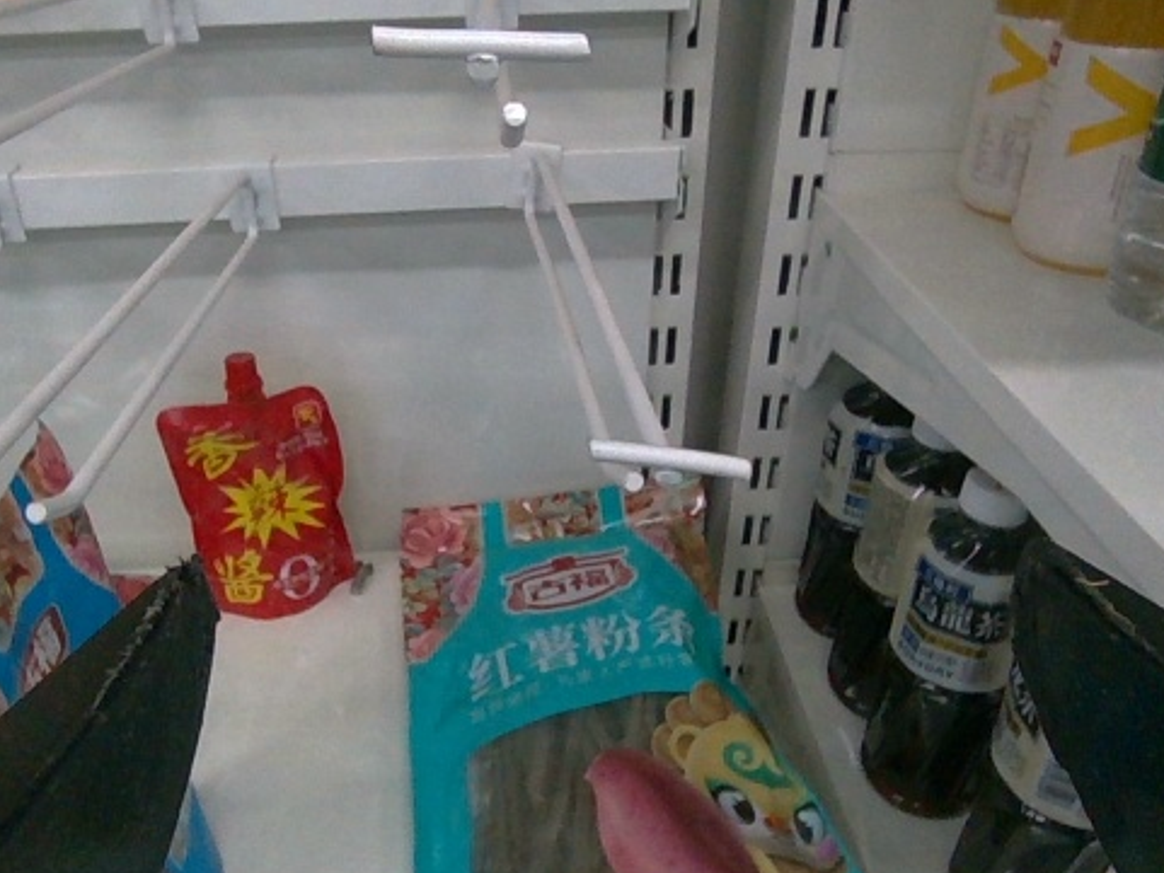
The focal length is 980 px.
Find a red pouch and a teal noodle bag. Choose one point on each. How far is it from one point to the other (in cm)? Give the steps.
Red pouch: pixel (252, 458), depth ≈ 55.2 cm
Teal noodle bag: pixel (603, 791), depth ≈ 42.9 cm
Gap in the image plane ≈ 23.4 cm
Depth gap = 55.2 - 42.9 = 12.3 cm
Straight-line distance = sqrt(gap in the image plane^2 + depth gap^2) = sqrt(23.4^2 + 12.3^2) = 26.4 cm
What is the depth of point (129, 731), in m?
0.080
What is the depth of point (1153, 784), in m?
0.082
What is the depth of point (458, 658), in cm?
53.5
